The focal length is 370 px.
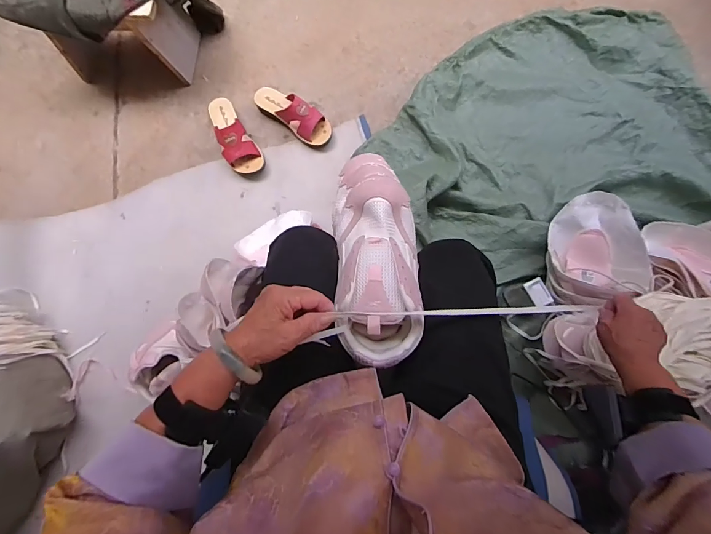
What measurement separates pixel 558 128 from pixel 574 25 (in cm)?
35.4

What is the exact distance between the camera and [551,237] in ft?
2.689

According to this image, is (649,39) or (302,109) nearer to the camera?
(302,109)

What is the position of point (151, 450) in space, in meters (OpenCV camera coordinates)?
(-0.174, 0.157, 0.315)

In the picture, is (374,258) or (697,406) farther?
(697,406)

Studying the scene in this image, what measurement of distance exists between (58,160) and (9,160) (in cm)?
13.2

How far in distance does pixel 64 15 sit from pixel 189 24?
0.290 metres

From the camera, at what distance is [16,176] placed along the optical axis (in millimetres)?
989

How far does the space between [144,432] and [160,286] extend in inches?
26.45

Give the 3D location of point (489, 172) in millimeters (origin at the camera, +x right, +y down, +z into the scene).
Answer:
(340, -239, 936)

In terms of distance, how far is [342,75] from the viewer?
1025mm

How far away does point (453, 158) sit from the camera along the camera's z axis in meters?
0.915

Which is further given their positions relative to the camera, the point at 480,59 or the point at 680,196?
the point at 480,59

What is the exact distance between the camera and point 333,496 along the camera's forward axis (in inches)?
10.54

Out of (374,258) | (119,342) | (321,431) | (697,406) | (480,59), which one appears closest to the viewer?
(321,431)

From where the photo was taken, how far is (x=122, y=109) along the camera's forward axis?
3.309 ft

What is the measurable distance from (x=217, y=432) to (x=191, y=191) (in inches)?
29.26

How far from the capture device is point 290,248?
0.510 m

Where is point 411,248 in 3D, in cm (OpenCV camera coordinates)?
(8.0, -2.6, 52.5)

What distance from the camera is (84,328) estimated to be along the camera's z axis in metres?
0.886

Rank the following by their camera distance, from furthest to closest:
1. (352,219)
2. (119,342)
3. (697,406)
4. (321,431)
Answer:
(119,342)
(697,406)
(352,219)
(321,431)

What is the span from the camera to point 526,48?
1.025 meters

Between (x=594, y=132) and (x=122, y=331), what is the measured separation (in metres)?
1.304
